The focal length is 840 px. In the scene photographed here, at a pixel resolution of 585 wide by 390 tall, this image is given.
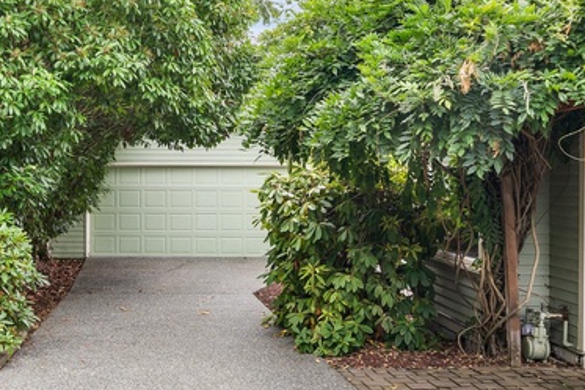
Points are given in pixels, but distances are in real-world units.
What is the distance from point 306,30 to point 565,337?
3.41 metres

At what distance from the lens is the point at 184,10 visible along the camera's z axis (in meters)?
9.46

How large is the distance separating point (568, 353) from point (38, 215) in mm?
7330

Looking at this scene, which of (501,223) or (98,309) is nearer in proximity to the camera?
(501,223)

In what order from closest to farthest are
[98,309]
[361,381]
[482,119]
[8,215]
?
[482,119] → [361,381] → [8,215] → [98,309]

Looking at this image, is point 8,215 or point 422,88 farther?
point 8,215

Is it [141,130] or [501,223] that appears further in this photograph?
[141,130]

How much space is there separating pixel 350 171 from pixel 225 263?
8.38 metres

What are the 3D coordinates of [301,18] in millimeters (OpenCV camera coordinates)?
(68, -1523, 7293)

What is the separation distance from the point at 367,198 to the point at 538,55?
9.25ft

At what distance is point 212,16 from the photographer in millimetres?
11177

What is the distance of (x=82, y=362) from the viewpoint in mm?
7199

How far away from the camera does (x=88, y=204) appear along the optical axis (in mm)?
13976

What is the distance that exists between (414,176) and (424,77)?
199 centimetres

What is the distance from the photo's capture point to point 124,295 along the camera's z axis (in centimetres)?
1150

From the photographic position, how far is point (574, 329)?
7.39 m

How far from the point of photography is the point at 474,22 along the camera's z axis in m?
5.63

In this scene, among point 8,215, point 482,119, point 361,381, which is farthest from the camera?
point 8,215

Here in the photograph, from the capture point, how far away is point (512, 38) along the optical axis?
552 centimetres

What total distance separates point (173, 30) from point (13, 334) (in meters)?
3.93

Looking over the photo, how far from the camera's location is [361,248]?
7.85m

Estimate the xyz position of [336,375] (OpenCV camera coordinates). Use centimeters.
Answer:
(34, 145, 692)

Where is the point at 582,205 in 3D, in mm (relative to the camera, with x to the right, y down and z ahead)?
(2309, 85, 7125)
